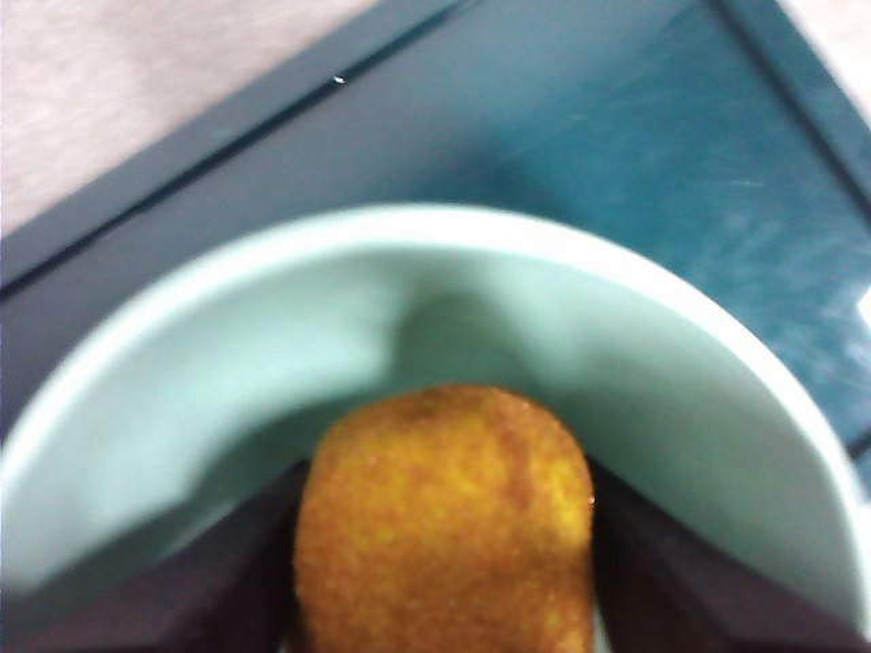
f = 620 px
If the teal-green bowl at (163, 340) were picked up and set down at the orange-brown fruit at (442, 502), it would have traveled across the image to the right.
In image terms, the vertical direction the orange-brown fruit at (442, 502) must move to reach the teal-green bowl at (163, 340) is up.
